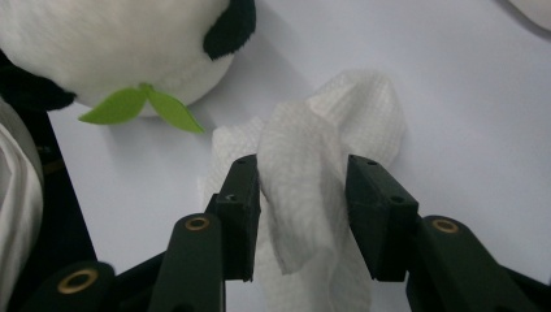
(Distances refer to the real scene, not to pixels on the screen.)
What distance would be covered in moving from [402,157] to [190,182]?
0.124 m

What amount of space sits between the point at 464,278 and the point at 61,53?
0.544 ft

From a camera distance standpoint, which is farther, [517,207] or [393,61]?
[393,61]

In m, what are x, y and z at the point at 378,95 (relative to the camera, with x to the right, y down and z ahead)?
(0.059, -0.034, 0.160)

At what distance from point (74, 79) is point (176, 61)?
4.8cm

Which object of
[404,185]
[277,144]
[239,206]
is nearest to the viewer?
[239,206]

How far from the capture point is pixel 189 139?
184mm

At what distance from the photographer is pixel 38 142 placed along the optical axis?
1.048 feet

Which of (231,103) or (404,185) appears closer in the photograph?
(404,185)

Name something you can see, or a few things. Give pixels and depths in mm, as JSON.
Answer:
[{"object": "white wipe", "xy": [306, 195], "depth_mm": 83}]

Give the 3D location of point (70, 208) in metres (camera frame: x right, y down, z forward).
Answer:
(-0.209, 0.054, 0.286)

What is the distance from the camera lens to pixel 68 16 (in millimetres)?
119

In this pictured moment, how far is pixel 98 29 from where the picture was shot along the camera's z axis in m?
0.122

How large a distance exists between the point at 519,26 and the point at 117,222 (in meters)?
0.284

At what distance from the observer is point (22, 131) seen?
301mm

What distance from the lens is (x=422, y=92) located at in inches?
6.88

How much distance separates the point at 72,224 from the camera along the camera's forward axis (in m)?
0.279

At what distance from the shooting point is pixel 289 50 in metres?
0.206
